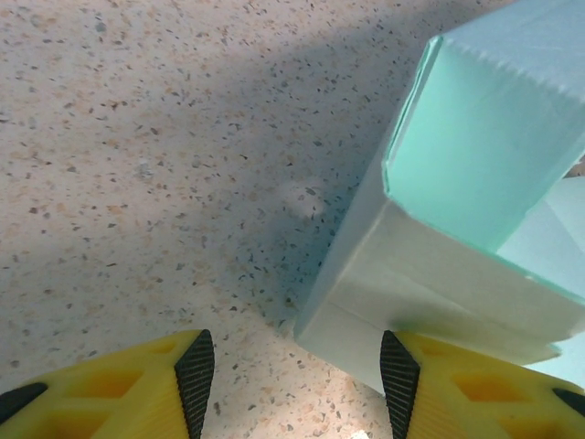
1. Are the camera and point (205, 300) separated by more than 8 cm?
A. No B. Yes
B.
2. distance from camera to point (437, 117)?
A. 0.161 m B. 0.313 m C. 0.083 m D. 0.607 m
C.
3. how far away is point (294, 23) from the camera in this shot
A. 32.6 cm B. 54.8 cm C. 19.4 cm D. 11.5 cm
C.
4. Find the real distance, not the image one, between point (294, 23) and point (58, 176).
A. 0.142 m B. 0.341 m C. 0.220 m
A.
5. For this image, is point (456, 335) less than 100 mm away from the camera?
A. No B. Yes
B.
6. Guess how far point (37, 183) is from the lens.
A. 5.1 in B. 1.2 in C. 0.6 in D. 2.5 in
A.
